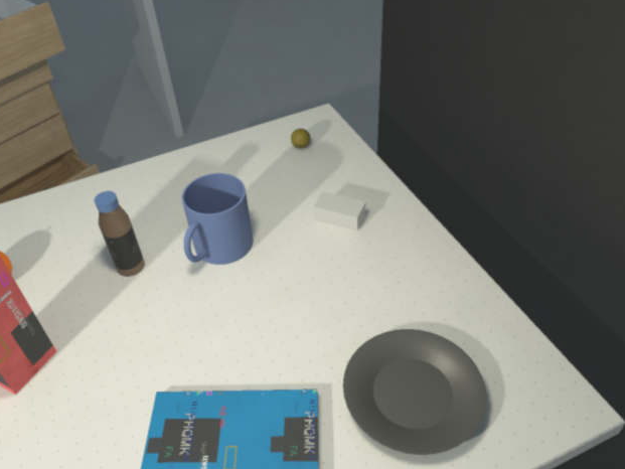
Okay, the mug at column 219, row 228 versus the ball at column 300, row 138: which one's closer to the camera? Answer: mug
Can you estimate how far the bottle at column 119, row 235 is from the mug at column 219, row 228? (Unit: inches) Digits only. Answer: 5.5
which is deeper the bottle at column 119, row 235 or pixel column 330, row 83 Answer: pixel column 330, row 83
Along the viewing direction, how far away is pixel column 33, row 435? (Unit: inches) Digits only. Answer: 28.0
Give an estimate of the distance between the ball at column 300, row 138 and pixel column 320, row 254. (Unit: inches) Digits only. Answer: 10.2
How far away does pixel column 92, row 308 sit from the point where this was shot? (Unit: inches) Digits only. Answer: 33.2
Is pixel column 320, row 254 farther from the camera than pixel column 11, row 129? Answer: No
